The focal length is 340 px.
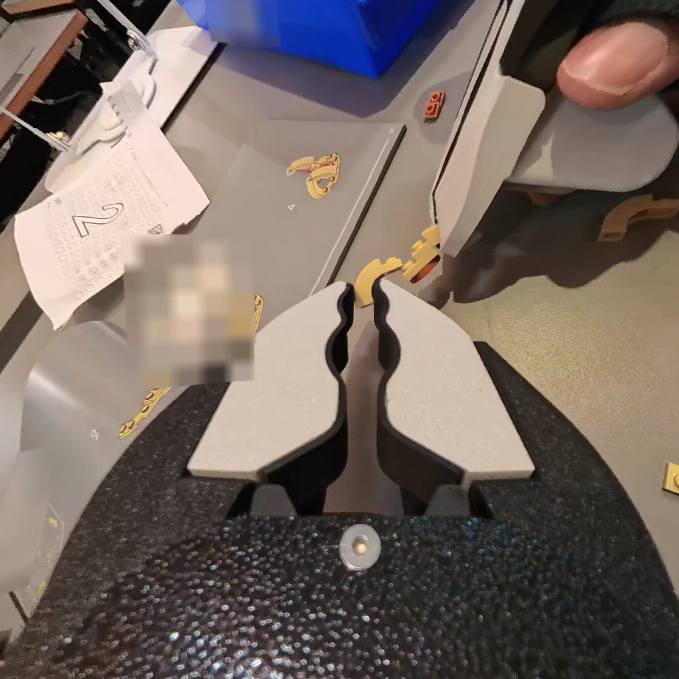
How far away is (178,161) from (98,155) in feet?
0.449

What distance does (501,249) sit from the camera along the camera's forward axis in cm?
14.5

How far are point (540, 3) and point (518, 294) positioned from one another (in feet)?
0.307

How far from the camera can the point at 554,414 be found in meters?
0.072

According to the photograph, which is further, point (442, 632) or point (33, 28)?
point (33, 28)

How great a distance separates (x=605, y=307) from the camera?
12.1 centimetres

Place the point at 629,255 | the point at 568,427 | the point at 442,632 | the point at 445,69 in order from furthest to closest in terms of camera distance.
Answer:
1. the point at 445,69
2. the point at 629,255
3. the point at 568,427
4. the point at 442,632

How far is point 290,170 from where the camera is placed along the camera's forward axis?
0.722 feet

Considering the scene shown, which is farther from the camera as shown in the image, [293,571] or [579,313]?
[579,313]

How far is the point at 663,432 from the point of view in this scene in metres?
0.105

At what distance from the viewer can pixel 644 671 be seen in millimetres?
39

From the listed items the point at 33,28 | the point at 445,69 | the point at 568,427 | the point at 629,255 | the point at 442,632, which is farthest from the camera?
the point at 33,28

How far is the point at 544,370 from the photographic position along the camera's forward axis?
0.126 m

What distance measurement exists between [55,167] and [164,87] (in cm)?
16.6

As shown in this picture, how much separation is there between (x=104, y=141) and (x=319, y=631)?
459 millimetres

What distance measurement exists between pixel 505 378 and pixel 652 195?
114mm

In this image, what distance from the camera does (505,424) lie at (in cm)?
7.1

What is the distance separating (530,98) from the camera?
82mm

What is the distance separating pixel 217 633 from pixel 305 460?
0.028 meters

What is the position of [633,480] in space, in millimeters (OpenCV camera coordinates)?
(94, 45, 106)

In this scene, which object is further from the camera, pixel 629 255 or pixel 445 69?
pixel 445 69

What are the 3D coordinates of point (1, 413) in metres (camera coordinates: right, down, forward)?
(-0.260, 0.054, 0.294)

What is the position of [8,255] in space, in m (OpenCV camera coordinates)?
(-0.348, -0.092, 0.387)
